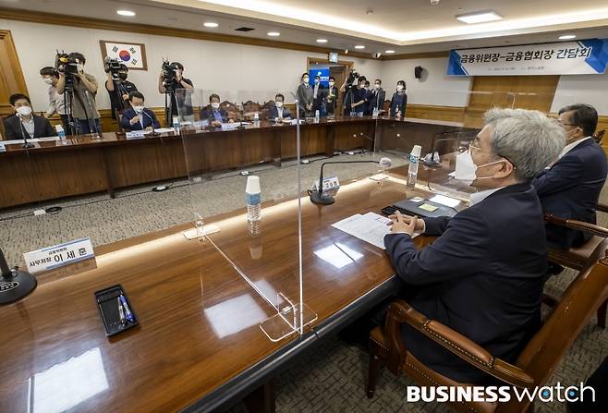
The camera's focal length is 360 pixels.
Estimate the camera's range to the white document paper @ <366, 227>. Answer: about 5 ft
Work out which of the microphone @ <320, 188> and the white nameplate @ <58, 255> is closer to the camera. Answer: the white nameplate
